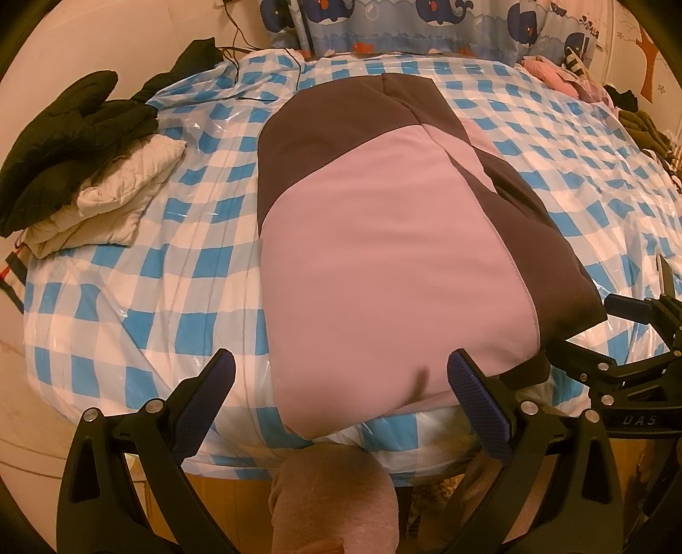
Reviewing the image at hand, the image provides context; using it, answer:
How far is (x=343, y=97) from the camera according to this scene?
0.715ft

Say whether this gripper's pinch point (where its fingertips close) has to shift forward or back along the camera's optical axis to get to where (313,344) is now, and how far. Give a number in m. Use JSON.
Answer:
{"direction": "forward", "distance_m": 0.039}

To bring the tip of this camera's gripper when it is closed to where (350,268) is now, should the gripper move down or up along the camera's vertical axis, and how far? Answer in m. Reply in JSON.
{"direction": "up", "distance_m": 0.041}

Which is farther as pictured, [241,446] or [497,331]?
[241,446]

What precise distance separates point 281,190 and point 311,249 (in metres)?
0.07

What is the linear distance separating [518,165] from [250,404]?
0.60 metres

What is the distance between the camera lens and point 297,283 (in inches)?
7.33

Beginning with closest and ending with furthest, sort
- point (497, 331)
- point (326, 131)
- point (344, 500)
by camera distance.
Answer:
point (497, 331)
point (344, 500)
point (326, 131)

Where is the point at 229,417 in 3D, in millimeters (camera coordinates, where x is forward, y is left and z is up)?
(242, 121, -154)

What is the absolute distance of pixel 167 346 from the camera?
276 mm

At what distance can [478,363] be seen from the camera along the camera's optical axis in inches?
5.48

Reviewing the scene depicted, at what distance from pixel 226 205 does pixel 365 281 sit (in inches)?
14.11

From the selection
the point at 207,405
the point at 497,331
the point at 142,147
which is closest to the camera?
the point at 207,405

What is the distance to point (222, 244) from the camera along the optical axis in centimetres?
37.0

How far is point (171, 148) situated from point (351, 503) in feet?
2.12

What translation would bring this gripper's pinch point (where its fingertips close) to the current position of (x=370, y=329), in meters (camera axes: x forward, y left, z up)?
(0.026, -0.019, 0.003)

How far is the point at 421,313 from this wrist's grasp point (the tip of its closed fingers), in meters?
0.05

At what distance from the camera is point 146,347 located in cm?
27.3

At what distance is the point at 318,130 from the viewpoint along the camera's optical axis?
0.22m

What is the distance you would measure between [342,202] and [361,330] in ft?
0.31

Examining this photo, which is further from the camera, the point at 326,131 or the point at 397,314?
the point at 326,131

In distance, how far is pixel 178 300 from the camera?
0.31 meters

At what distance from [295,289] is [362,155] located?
11.8 cm

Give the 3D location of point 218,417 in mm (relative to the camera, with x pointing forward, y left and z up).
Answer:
(242, 136, -157)

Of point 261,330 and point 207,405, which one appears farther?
point 261,330

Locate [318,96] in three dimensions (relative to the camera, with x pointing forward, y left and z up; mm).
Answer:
(236, 23, 197)

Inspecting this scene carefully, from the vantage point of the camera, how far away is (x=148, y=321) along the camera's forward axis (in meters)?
0.29
